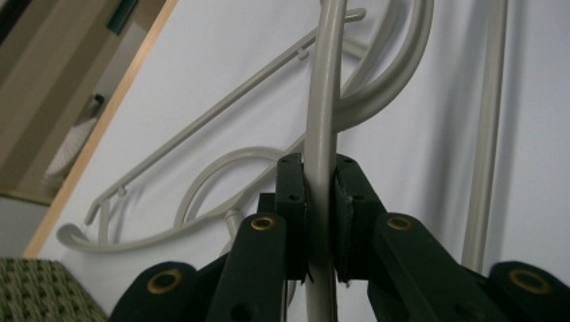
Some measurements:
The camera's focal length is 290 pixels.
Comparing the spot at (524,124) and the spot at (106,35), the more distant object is the spot at (106,35).
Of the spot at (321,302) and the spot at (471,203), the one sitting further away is the spot at (471,203).
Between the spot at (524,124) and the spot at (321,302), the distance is fifteen centimetres.
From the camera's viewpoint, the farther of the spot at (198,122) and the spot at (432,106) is the spot at (198,122).
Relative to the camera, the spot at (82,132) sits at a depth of one hundred sixty-four centimetres.
